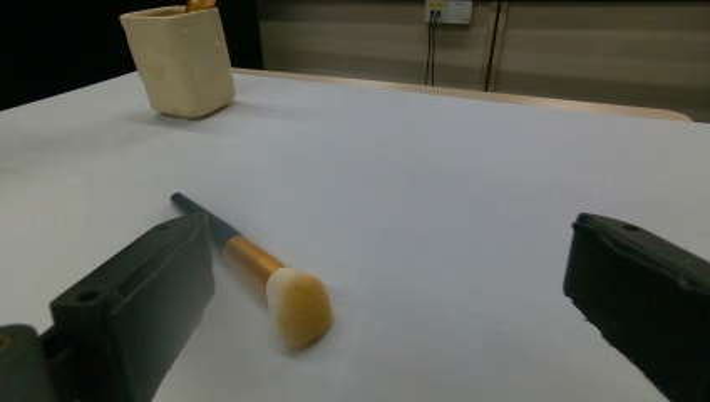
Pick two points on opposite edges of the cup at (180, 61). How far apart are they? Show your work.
True size: about 9.8 cm
Edge pixels: (138, 71), (226, 52)
Size in pixels = sqrt((226 - 138)^2 + (71 - 52)^2) = 90 px
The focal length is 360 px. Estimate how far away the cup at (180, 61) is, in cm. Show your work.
Distance from the camera = focal length * true size / size in pixels = 360 * 9.8 / 90 = 39.2 cm
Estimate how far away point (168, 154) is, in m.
0.342
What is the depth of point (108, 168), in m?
0.326
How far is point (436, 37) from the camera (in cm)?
139.7
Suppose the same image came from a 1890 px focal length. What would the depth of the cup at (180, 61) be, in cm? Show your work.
Distance from the camera = focal length * true size / size in pixels = 1890 * 9.8 / 90 = 205.8 cm
